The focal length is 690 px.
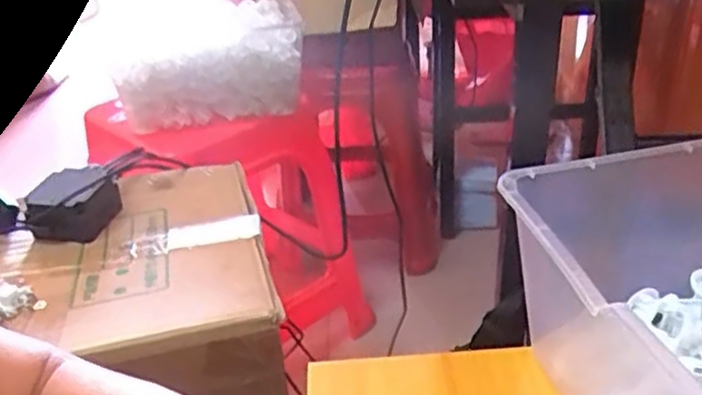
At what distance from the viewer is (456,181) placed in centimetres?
144.8

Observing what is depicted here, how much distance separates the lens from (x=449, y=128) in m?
1.424

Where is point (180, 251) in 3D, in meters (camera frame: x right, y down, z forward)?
(-0.177, 0.056, 0.715)

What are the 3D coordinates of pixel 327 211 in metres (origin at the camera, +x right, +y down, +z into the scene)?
(-0.039, 0.023, 1.150)

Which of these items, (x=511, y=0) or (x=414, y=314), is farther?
(x=414, y=314)

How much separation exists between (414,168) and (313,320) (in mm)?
409

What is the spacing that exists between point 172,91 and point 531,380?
65.1 cm

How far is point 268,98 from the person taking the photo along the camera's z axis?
0.991 metres

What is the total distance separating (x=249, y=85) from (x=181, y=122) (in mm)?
111

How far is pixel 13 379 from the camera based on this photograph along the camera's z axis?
11.90 inches

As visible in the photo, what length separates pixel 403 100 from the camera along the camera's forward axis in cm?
135.3

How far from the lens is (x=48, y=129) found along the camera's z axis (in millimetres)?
2329

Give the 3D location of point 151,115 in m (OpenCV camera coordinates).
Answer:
(-0.283, -0.116, 0.975)

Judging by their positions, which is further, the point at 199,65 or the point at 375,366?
the point at 199,65

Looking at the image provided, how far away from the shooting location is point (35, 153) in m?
2.312

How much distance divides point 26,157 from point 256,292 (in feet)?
6.417

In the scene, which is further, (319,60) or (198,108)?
(319,60)

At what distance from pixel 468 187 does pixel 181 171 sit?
75.2cm

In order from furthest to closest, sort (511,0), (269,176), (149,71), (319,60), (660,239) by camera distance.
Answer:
(269,176) → (319,60) → (149,71) → (660,239) → (511,0)

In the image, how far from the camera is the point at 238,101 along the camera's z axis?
1002 millimetres

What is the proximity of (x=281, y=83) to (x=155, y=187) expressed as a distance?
0.248m

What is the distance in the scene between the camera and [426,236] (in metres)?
1.392

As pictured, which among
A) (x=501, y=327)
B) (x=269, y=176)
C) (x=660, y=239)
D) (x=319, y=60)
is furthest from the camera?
(x=269, y=176)
